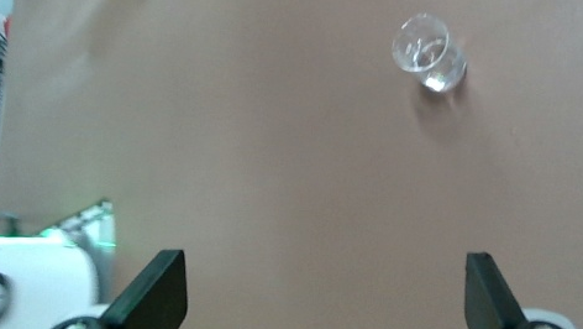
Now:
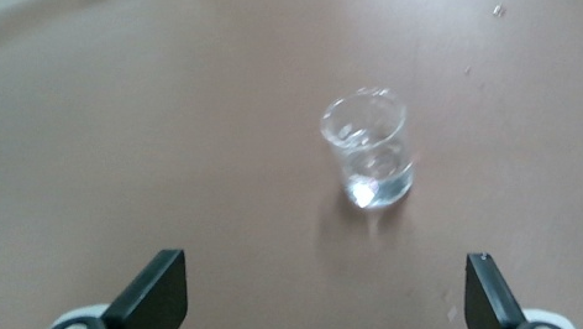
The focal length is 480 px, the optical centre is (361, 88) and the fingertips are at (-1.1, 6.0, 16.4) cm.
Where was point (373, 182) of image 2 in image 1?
[441, 76]
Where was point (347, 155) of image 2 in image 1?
[421, 73]
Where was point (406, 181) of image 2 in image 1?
[462, 63]
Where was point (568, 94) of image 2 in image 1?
out of view
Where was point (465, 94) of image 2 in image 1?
out of view
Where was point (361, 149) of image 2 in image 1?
[429, 68]
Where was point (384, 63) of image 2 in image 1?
out of view
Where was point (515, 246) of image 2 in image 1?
[556, 84]
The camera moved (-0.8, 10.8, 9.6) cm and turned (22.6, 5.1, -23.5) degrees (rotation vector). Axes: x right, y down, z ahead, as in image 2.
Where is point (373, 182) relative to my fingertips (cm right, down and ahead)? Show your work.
Same point in image 1: (441, 76)
Lens distortion: small
Corrected for the turn = (441, 76) rotated by (-22.6, -5.1, 23.5) degrees = (360, 295)
Shift in y = 295 - 182 = 113 px
Pixels from centre = 295 - 88 = 207 px
Depth = (focal length * move down - pixels from centre * move ahead) / shift = (480 * 10.8 - 207 * 9.6) / 113 = (5184 - 1987.2) / 113 = 3196.8 / 113 = 28.3 cm
Right of the camera = (x - centre x) * depth / focal length = (373 - 361) * 28.3 / 480 = 0.7 cm
Down from the camera = (y - centre y) * depth / focal length = (182 - 88) * 28.3 / 480 = 5.5 cm
From the fingertips = (right, down, depth) - fingertips = (0.7, 5.5, 28.3) - (-1.1, 6.0, 16.4) = (1.8, -0.5, 11.9) cm
Between the fingers? no
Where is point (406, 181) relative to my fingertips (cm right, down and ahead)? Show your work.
Same point in image 1: (462, 63)
Lens distortion: small
Corrected for the turn = (462, 63) rotated by (-22.6, -5.1, 23.5) degrees = (386, 290)
Shift in y = 290 - 181 = 109 px
Pixels from centre = 290 - 88 = 202 px
Depth = (focal length * move down - pixels from centre * move ahead) / shift = (480 * 10.8 - 202 * 9.6) / 109 = (5184 - 1939.2) / 109 = 3244.8 / 109 = 29.8 cm
Right of the camera = (x - centre x) * depth / focal length = (406 - 361) * 29.8 / 480 = 2.8 cm
Down from the camera = (y - centre y) * depth / focal length = (181 - 88) * 29.8 / 480 = 5.8 cm
From the fingertips = (right, down, depth) - fingertips = (2.8, 5.8, 29.8) - (-1.1, 6.0, 16.4) = (3.9, -0.2, 13.4) cm
Between the fingers? no
